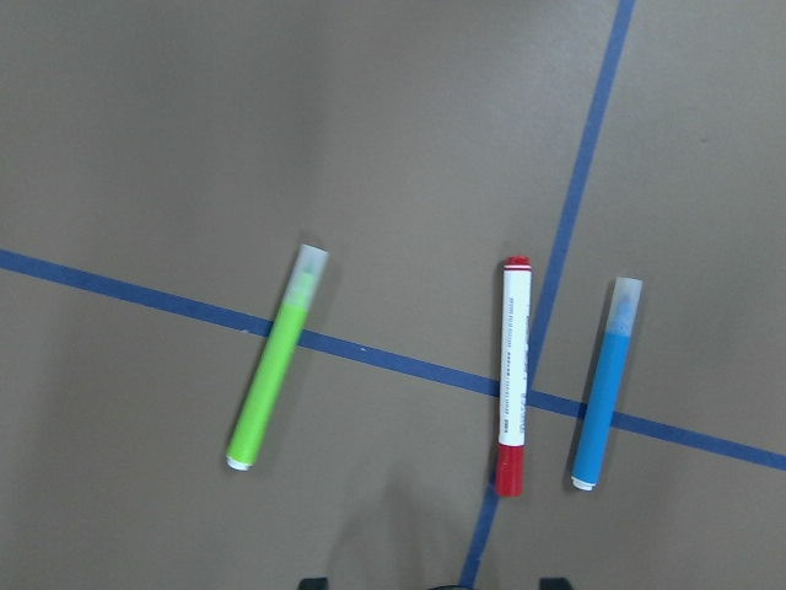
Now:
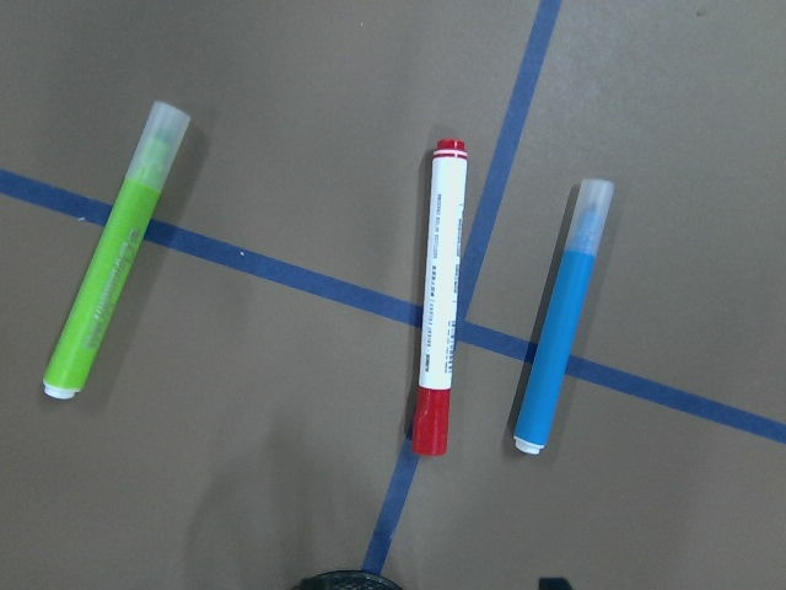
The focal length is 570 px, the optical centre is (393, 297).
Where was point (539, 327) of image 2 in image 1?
[588, 391]
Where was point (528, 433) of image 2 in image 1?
[583, 474]
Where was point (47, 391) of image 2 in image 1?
[231, 465]
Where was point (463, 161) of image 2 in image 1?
[528, 273]
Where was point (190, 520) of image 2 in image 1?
[333, 552]
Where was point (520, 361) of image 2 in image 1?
[574, 418]
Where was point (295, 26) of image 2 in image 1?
[397, 176]
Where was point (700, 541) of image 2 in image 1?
[717, 548]
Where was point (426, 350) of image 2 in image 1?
[505, 416]
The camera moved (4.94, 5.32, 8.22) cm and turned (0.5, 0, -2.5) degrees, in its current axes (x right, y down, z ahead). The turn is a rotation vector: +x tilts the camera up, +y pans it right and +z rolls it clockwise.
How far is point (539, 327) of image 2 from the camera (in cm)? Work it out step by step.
Same point in image 1: (588, 391)
Lens distortion: small
Without the rotation = (588, 391) rotated by (-0.5, 0, 2.5) degrees = (584, 405)
Shift in y = 405 - 327 = 78 px
Pixels from centre = 405 - 297 = 108 px
Depth = (focal length * move down - pixels from centre * move ahead) / shift = (570 * 5.32 - 108 * 8.22) / 78 = (3032.4 - 887.76) / 78 = 2144.64 / 78 = 27.5 cm
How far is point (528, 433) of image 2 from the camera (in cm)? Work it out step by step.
Same point in image 1: (583, 474)
Lens distortion: small
Without the rotation = (583, 474) rotated by (-0.5, 0, 2.5) degrees = (576, 488)
Shift in y = 488 - 433 = 55 px
Pixels from centre = 488 - 297 = 191 px
Depth = (focal length * move down - pixels from centre * move ahead) / shift = (570 * 5.32 - 191 * 8.22) / 55 = (3032.4 - 1570.02) / 55 = 1462.38 / 55 = 26.6 cm
